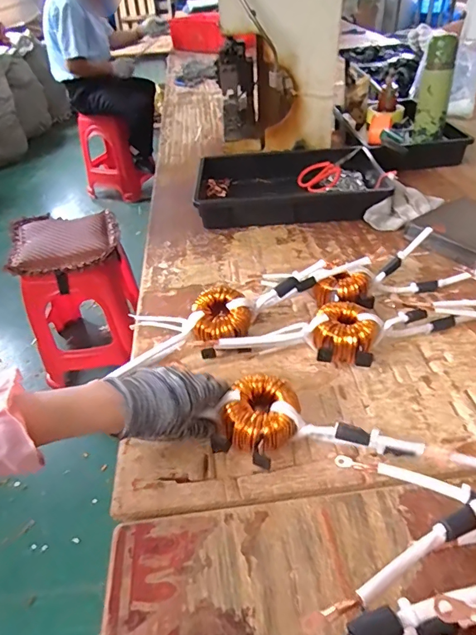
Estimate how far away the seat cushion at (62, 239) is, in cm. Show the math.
Endpoints: (10, 248), (120, 238)
Physical size: about 34.7 cm
Apparent size = sqrt((120 - 10)^2 + (248 - 238)^2) = 110 px
Focal length: about 430 px
Depth = focal length * physical size / apparent size = 430 * 34.7 / 110 = 135.6 cm
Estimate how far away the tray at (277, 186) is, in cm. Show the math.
Endpoints: (193, 203), (392, 189)
Physical size: about 41.9 cm
Apparent size = sqrt((392 - 193)^2 + (203 - 189)^2) = 199 px
Depth = focal length * physical size / apparent size = 430 * 41.9 / 199 = 90.5 cm
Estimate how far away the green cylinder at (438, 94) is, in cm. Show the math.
Endpoints: (444, 32), (425, 142)
Physical size: about 25.2 cm
Apparent size = sqrt((444 - 425)^2 + (142 - 32)^2) = 112 px
Depth = focal length * physical size / apparent size = 430 * 25.2 / 112 = 96.8 cm
